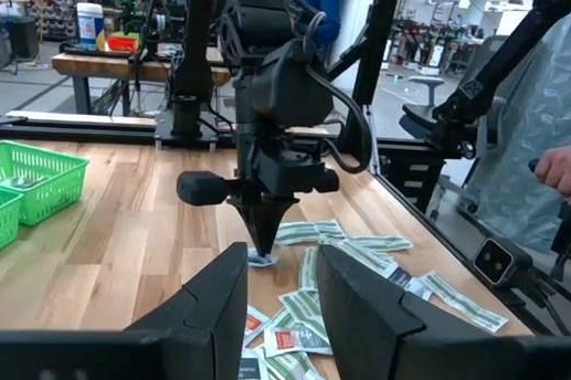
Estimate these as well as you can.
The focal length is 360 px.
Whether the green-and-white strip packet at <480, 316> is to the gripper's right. Yep.
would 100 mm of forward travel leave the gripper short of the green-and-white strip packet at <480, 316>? Yep.
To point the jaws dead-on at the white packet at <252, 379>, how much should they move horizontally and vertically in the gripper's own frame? You'd move 14 mm left and 178 mm down.
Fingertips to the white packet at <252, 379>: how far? 219 mm away.
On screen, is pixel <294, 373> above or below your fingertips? Pixel <294, 373> appears below the fingertips in the 2D image.
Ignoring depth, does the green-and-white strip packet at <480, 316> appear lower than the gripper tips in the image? Yep.
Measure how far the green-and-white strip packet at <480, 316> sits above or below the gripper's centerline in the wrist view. Move 192 mm down.
